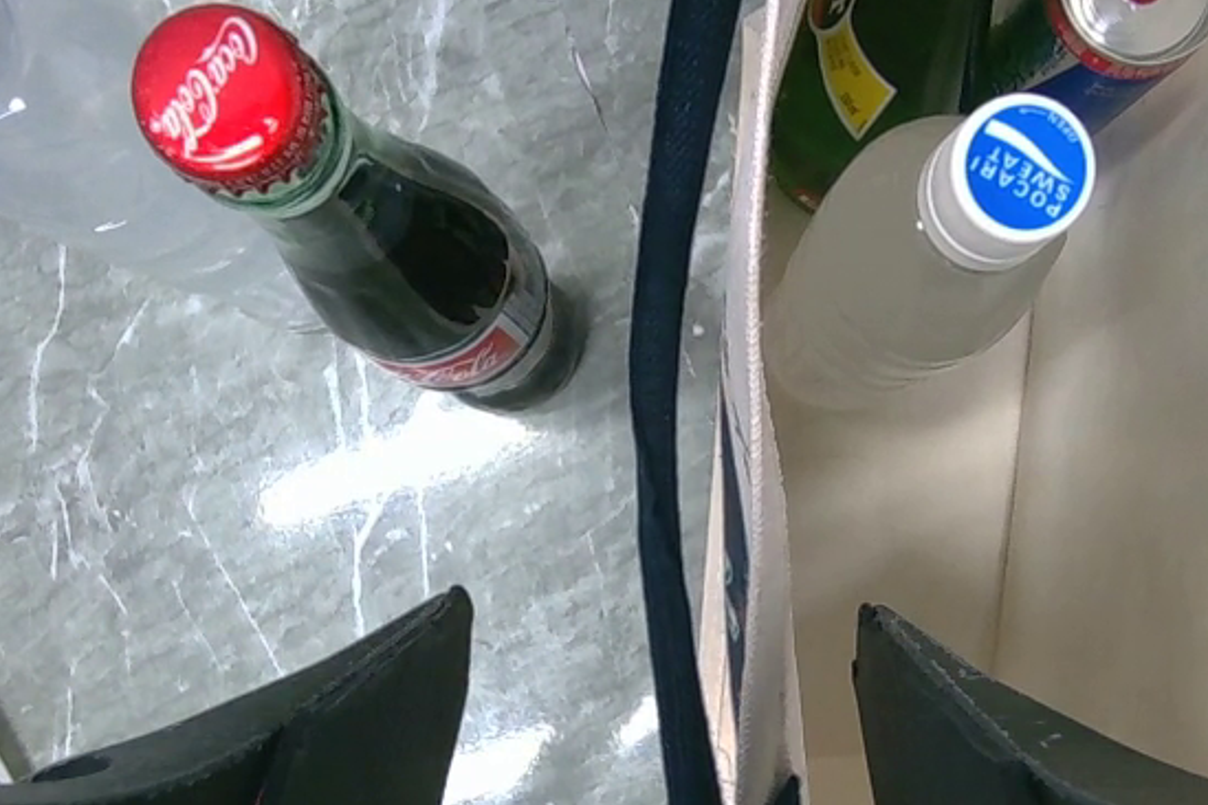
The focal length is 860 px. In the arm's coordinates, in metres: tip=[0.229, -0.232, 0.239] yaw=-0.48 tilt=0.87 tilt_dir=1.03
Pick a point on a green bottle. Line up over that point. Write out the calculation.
Green bottle: at (883, 58)
Where the gripper would land: (650, 551)
Offset right in the image ≈ 0.066 m
Offset up in the image ≈ 0.151 m
Image right, in the arm's axes = (cos(yaw), sin(yaw)) = (cos(-0.48), sin(-0.48)) = (0.887, -0.462)
Image up, in the arm's axes = (-sin(yaw), cos(yaw)) = (0.462, 0.887)
Move = offset right · image right + offset up · image up = 0.066 · (0.887, -0.462) + 0.151 · (0.462, 0.887) = (0.128, 0.103) m
Target = tip + move = (0.229, -0.232) + (0.128, 0.103) = (0.357, -0.129) m
Length of the move = √(0.128² + 0.103²) = 0.164 m
Lined up before moving (within 0.02 m)? 0.164 ≥ 0.02, so no
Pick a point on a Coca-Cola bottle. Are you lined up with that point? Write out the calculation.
Coca-Cola bottle: at (414, 262)
Where the gripper would land: (650, 551)
Offset right in the image ≈ -0.054 m
Offset up in the image ≈ 0.072 m
Image right, in the arm's axes = (cos(yaw), sin(yaw)) = (cos(-0.48), sin(-0.48)) = (0.887, -0.462)
Image up, in the arm's axes = (-sin(yaw), cos(yaw)) = (0.462, 0.887)
Move = offset right · image right + offset up · image up = -0.054 · (0.887, -0.462) + 0.072 · (0.462, 0.887) = (-0.015, 0.089) m
Target = tip + move = (0.229, -0.232) + (-0.015, 0.089) = (0.214, -0.143) m
Length of the move = √((-0.015)² + 0.089²) = 0.090 m
Lined up (within 0.02 m)? 0.090 ≥ 0.02, so no
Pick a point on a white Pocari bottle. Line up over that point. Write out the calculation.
White Pocari bottle: at (936, 236)
Where the gripper would land: (650, 551)
Offset right in the image ≈ 0.056 m
Offset up in the image ≈ 0.075 m
Image right, in the arm's axes = (cos(yaw), sin(yaw)) = (cos(-0.48), sin(-0.48)) = (0.887, -0.462)
Image up, in the arm's axes = (-sin(yaw), cos(yaw)) = (0.462, 0.887)
Move = offset right · image right + offset up · image up = 0.056 · (0.887, -0.462) + 0.075 · (0.462, 0.887) = (0.084, 0.041) m
Target = tip + move = (0.229, -0.232) + (0.084, 0.041) = (0.313, -0.191) m
Length of the move = √(0.084² + 0.041²) = 0.093 m
Lined up before moving (within 0.02 m)? 0.093 ≥ 0.02, so no
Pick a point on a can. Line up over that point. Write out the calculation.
Can: at (1088, 47)
Where the gripper would land: (650, 551)
Offset right in the image ≈ 0.123 m
Offset up in the image ≈ 0.152 m
Image right, in the arm's axes = (cos(yaw), sin(yaw)) = (cos(-0.48), sin(-0.48)) = (0.887, -0.462)
Image up, in the arm's axes = (-sin(yaw), cos(yaw)) = (0.462, 0.887)
Move = offset right · image right + offset up · image up = 0.123 · (0.887, -0.462) + 0.152 · (0.462, 0.887) = (0.179, 0.078) m
Target = tip + move = (0.229, -0.232) + (0.179, 0.078) = (0.408, -0.154) m
Length of the move = √(0.179² + 0.078²) = 0.195 m
Lined up before moving (within 0.02 m)? 0.195 ≥ 0.02, so no
